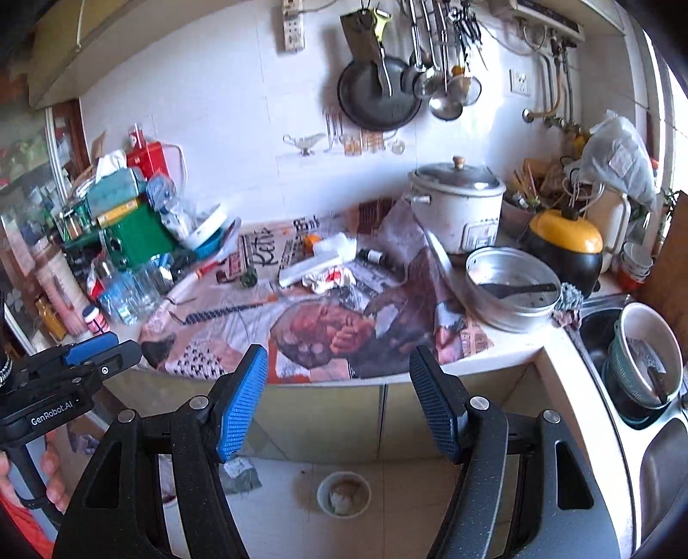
Give the 3D distance separating point (335, 362) and point (130, 177).

0.793 m

Guess how far point (134, 206) is from the lens.

0.641 m

Which is the more faraway one, point (335, 362) or point (230, 227)?

Point (230, 227)

Quick one: point (121, 185) nearer the lens than point (382, 496)?

Yes

the depth at point (130, 177)?

0.583 m

Could you estimate how far point (166, 165) is from the camera?

0.743 m

